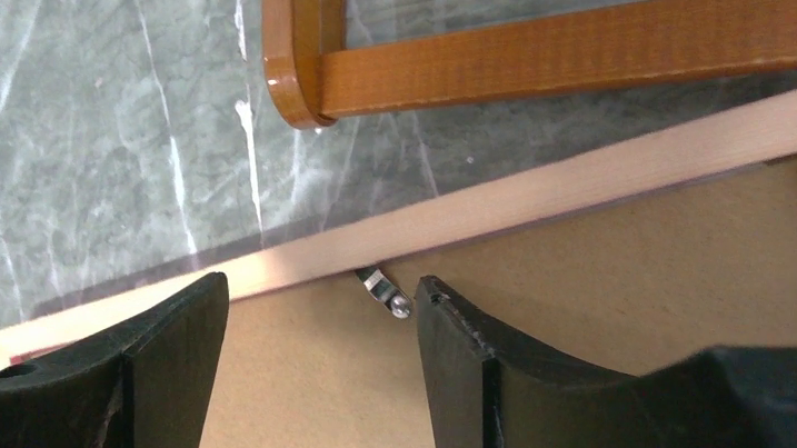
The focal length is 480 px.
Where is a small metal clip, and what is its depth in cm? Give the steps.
Location: (385, 292)
Edges: (362, 268), (408, 316)
Size in the image = √((408 - 362)² + (316 - 268)²) = 66 px
Actual size ≈ 2.2 cm
Depth = focal length × actual size / size in the image = 480 × 2.2 / 66 = 16.0 cm
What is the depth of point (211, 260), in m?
0.205
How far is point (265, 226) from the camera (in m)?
0.194
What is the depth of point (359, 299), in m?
0.167
